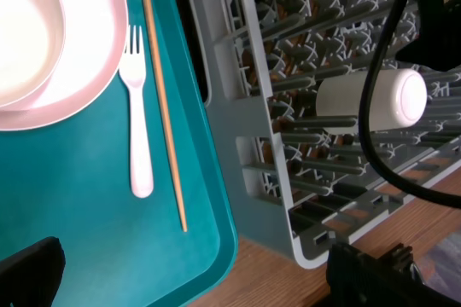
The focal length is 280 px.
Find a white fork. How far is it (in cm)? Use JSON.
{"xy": [131, 62], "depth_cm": 25.7}
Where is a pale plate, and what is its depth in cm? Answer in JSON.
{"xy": [86, 69], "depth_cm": 24.1}
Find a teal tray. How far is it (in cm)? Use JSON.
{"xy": [23, 187], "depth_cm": 23.2}
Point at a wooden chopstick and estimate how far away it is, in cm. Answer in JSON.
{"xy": [148, 12], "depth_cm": 26.1}
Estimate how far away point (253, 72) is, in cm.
24.6
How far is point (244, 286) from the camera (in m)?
0.352
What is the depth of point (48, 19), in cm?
22.6
